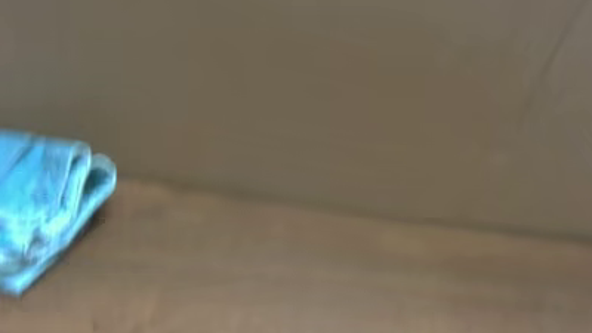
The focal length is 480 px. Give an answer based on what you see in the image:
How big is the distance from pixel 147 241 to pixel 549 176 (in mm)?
539

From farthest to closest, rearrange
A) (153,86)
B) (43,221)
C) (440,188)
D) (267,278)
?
(440,188), (153,86), (267,278), (43,221)

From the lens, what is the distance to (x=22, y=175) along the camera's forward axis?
0.490 metres

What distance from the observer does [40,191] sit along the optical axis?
469 millimetres

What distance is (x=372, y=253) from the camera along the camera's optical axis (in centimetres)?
58.5

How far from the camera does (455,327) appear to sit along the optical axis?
49.4cm

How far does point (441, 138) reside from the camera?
0.622m

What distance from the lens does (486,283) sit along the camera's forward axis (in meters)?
0.581

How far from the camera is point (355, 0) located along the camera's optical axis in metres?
0.526

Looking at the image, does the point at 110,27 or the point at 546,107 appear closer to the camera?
the point at 110,27

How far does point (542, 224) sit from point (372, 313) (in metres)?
0.372

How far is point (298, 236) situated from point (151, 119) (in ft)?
0.749

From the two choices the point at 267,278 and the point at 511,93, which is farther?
the point at 511,93

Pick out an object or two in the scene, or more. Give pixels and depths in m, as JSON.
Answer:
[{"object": "brown cardboard wall", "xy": [298, 54], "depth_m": 0.553}]

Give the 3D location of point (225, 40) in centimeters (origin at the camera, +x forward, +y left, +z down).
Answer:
(54.1, 7.8, -13.8)

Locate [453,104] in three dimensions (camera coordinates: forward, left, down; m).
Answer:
(0.598, -0.192, -0.075)

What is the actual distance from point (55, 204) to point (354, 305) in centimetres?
31.5

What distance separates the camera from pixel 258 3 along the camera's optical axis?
1.714 ft
